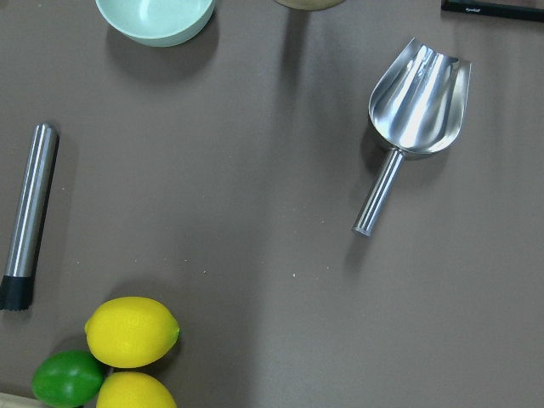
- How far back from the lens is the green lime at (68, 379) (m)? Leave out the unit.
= 0.373
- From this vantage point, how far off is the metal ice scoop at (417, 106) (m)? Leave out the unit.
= 0.422
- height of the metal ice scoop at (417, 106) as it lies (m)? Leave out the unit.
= 0.056
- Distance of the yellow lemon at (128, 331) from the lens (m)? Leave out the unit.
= 0.368
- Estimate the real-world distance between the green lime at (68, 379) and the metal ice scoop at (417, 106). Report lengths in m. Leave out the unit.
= 0.446
